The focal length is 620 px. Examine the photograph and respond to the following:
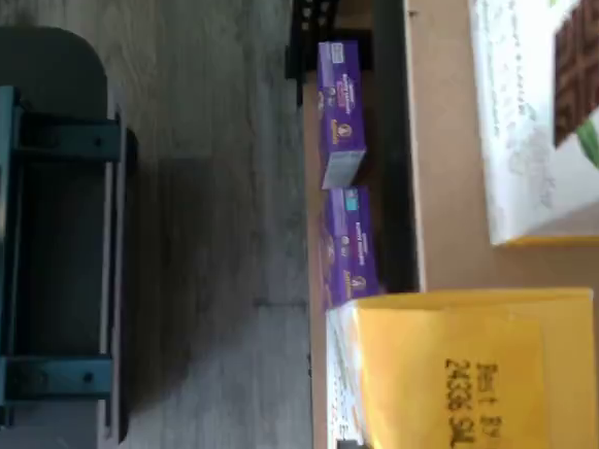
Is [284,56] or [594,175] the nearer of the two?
[594,175]

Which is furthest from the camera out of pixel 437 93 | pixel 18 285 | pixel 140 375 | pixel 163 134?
pixel 163 134

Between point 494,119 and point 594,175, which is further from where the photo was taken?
point 494,119

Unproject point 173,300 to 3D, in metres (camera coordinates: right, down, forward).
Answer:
(-0.197, 0.119, 0.974)

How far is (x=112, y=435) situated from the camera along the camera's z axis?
0.677 meters

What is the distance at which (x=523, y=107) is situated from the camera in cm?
22.2

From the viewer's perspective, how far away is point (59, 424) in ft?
2.004

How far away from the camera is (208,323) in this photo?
970 mm

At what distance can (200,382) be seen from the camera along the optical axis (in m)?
0.951

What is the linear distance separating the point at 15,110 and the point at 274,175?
0.480 m

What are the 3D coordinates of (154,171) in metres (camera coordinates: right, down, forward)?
(-0.237, -0.086, 1.014)

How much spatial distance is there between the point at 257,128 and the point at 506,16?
0.823 meters

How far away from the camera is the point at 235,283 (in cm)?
98.5

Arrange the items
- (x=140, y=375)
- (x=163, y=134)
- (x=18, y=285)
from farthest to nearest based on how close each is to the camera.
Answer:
1. (x=163, y=134)
2. (x=140, y=375)
3. (x=18, y=285)

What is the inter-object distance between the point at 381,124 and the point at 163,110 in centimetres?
77.1

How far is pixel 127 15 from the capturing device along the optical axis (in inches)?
42.03

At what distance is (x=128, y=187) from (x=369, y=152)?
0.385 metres

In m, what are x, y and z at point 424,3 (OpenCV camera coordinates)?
(0.056, -0.100, 0.283)

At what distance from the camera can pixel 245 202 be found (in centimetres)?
101.3

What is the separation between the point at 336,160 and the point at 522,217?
551 millimetres

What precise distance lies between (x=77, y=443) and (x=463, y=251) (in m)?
0.493

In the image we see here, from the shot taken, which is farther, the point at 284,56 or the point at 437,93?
the point at 284,56

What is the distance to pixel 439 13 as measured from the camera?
28.2cm
